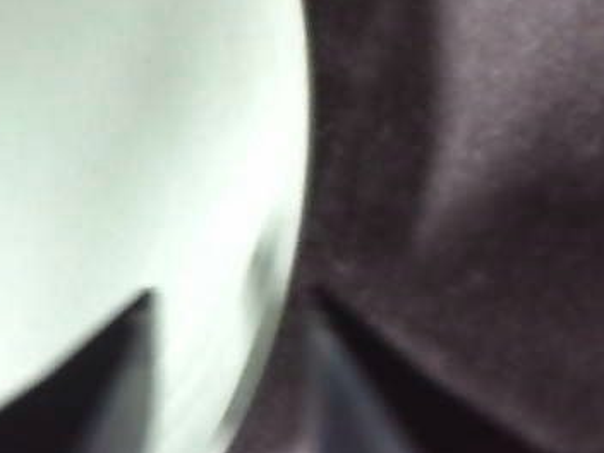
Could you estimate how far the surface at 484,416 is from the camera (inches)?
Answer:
3.7in
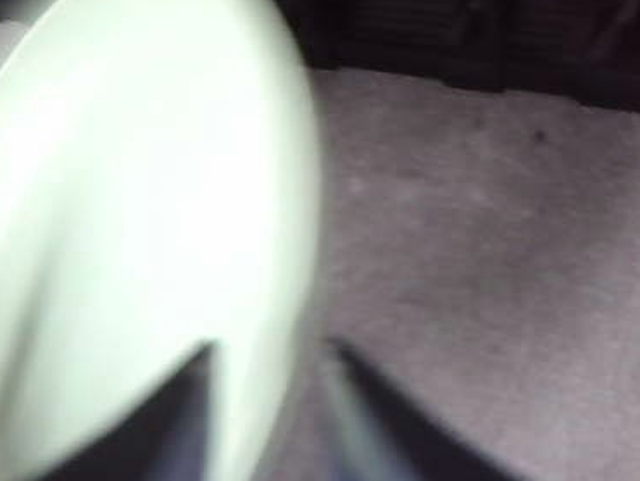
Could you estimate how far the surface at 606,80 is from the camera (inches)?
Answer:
11.3in
